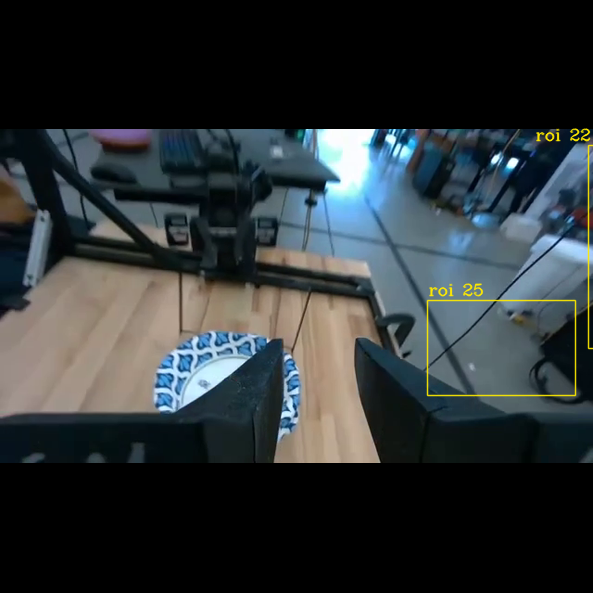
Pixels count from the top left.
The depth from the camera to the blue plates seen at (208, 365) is 45 cm.
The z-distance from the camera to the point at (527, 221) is 374 cm.
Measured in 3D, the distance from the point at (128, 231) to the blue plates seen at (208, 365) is 38 cm.
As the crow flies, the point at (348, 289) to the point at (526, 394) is 177 cm.
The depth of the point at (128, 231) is 64 cm.
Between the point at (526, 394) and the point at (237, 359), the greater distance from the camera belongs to the point at (526, 394).
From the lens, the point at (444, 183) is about 424 cm away.
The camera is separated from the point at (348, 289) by 78 cm.
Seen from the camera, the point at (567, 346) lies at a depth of 195 cm.
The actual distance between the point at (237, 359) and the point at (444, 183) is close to 471 cm.
